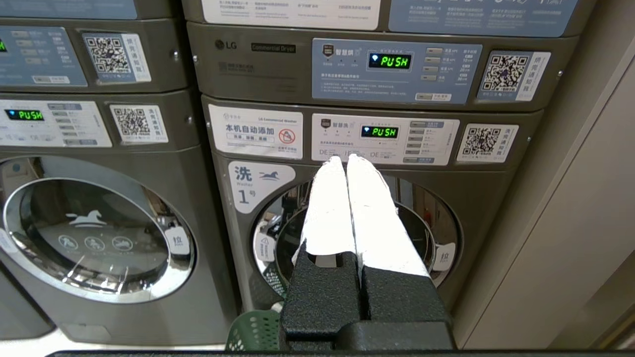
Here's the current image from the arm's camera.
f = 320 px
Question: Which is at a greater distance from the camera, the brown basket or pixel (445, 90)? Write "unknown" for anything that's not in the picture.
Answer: unknown

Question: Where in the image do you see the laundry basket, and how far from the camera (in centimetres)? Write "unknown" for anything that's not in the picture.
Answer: (253, 329), 103.4 cm

